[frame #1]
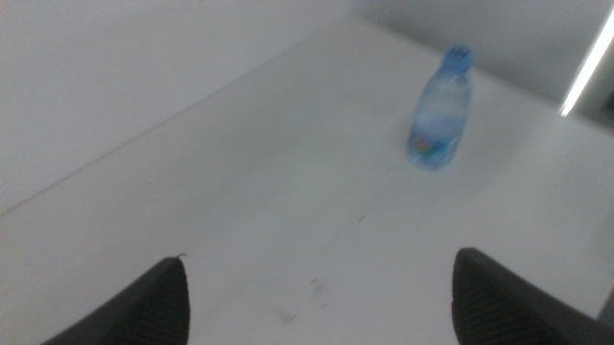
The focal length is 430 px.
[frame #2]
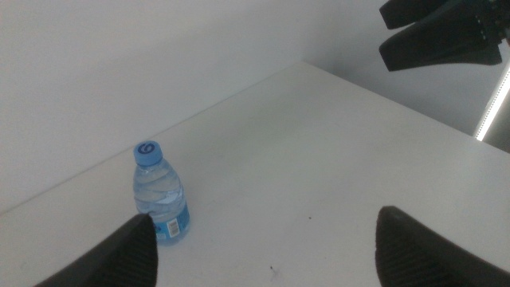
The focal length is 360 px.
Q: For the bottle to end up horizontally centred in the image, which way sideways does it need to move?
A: right
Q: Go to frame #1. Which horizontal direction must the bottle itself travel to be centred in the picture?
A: left
